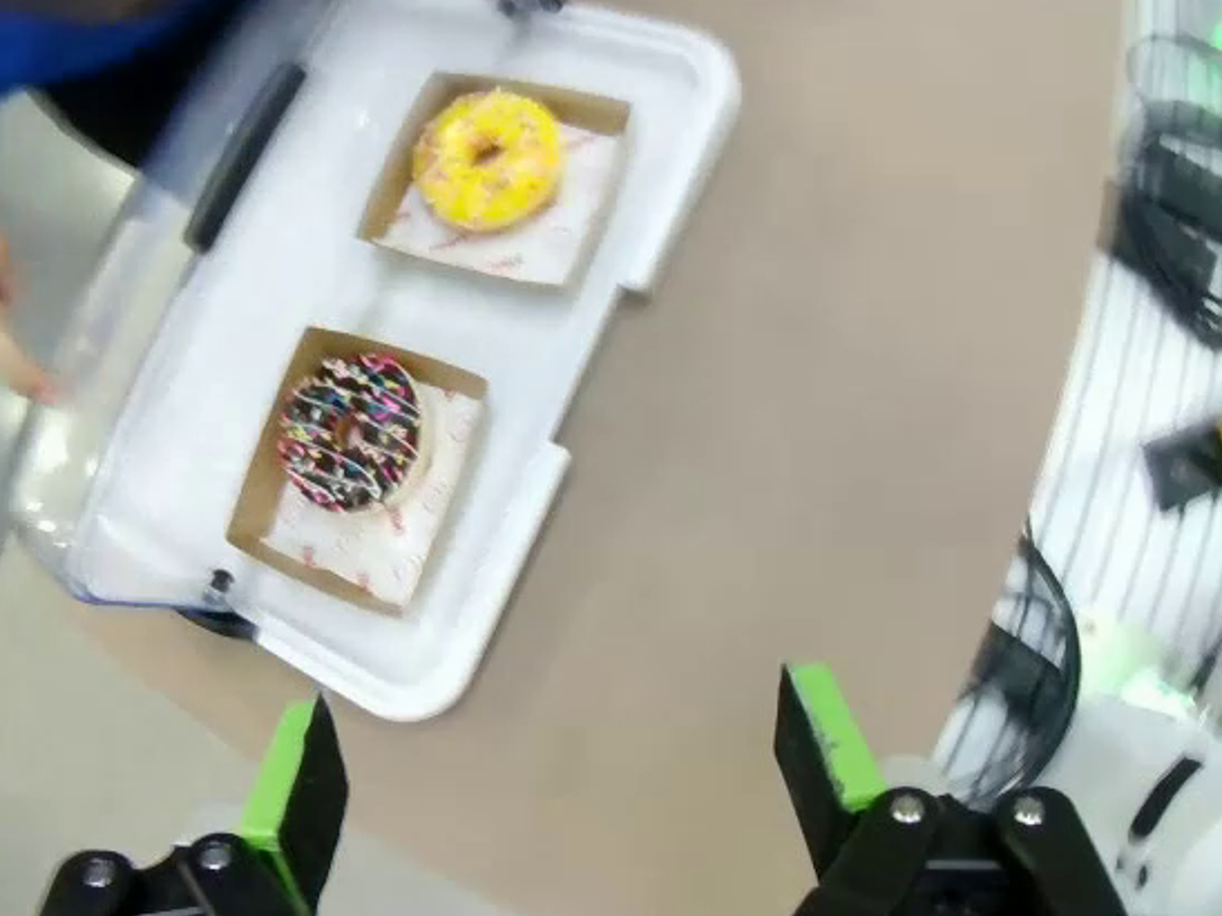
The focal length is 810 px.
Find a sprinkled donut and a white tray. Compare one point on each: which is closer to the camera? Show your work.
Sprinkled donut: pixel (356, 416), depth: about 45.2 cm
White tray: pixel (287, 266), depth: about 52.4 cm
Compare the depths: 45.2 < 52.4
Closer to the camera: sprinkled donut
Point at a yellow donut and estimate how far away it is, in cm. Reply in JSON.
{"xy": [490, 150], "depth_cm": 47.9}
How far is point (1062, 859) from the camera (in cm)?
7.6
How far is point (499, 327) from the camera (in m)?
0.47
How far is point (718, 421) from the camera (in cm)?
44.4
